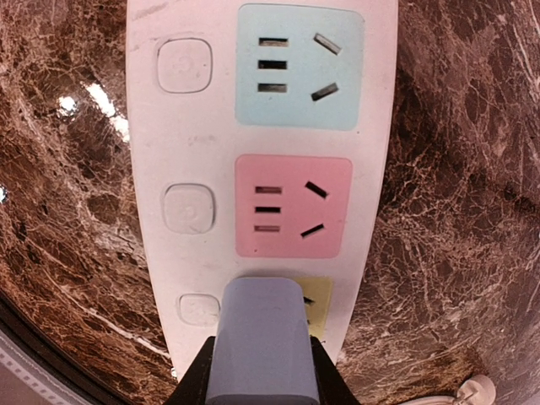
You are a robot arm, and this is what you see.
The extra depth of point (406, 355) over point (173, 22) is ninety-nine millimetres.
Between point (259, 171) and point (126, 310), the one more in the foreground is point (259, 171).
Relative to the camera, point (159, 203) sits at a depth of eighty-five millimetres.
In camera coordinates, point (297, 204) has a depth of eighty-five millimetres.
